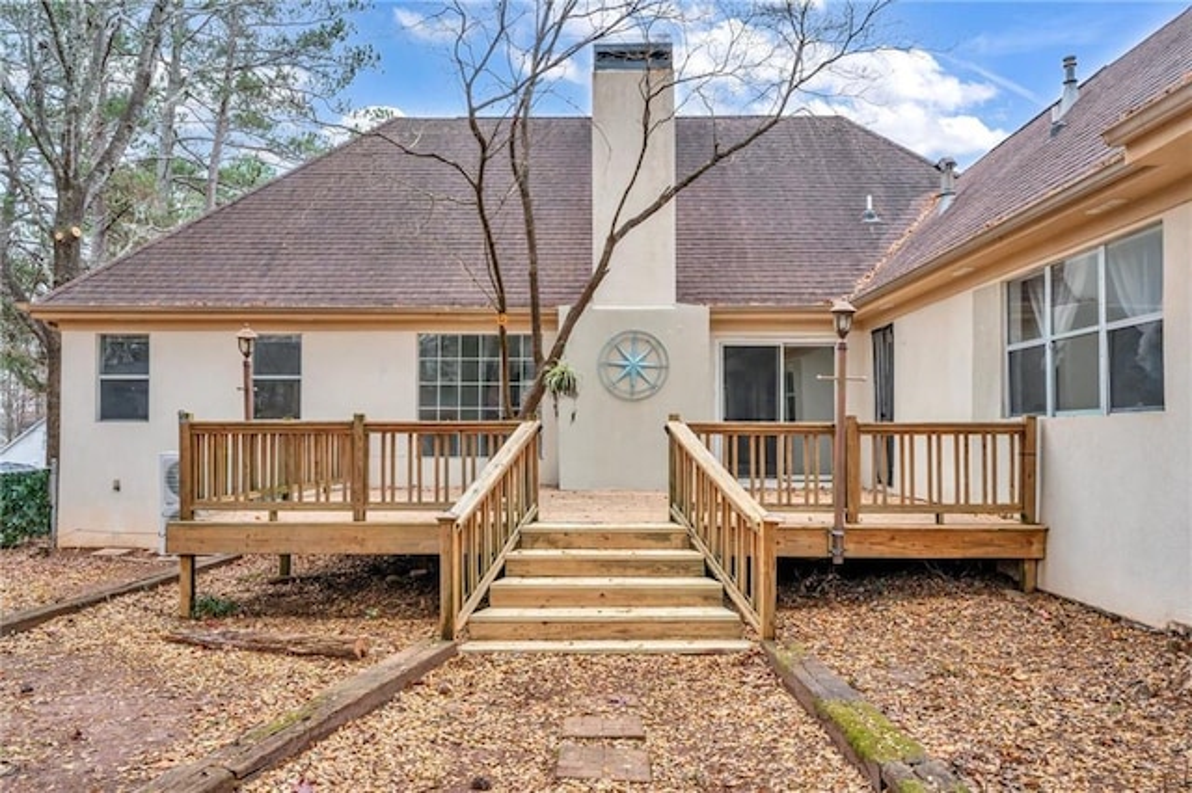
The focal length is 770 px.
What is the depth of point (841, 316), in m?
6.301
